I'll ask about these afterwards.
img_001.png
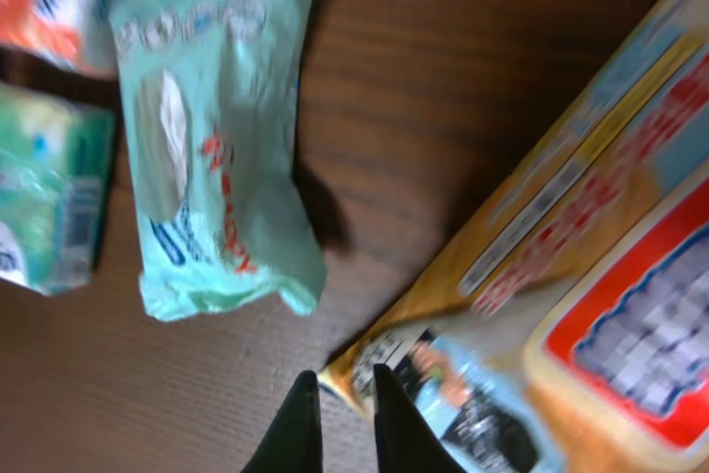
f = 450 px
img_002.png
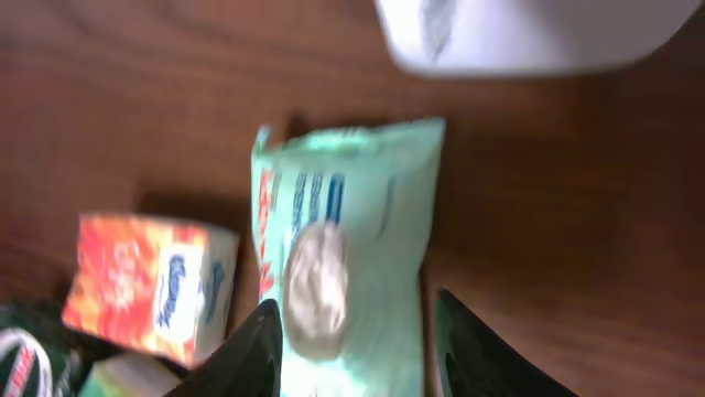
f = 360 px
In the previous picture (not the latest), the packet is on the left.
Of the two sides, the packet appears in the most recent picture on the left.
